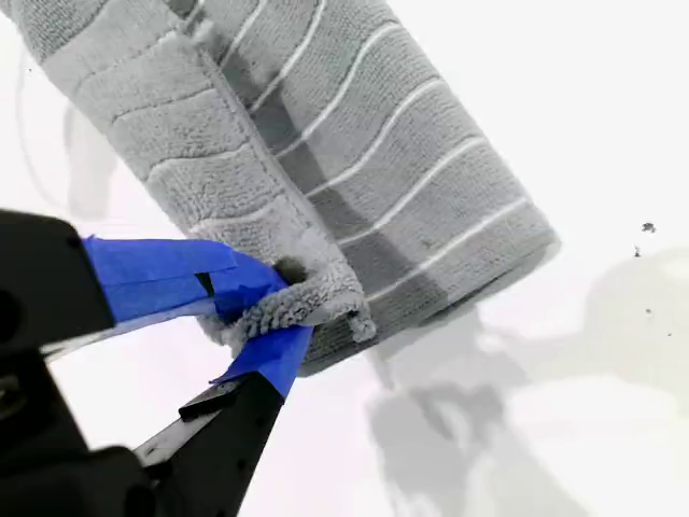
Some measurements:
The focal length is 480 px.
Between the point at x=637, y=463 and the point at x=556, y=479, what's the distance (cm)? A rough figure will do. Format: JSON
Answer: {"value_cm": 3}
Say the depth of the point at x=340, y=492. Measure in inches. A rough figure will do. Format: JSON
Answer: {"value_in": 9}
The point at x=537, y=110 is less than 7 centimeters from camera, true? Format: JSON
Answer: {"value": false}
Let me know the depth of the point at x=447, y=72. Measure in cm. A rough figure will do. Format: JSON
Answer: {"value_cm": 17}
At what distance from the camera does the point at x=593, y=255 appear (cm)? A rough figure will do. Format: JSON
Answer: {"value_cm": 17}
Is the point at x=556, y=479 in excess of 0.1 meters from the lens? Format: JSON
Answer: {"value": true}
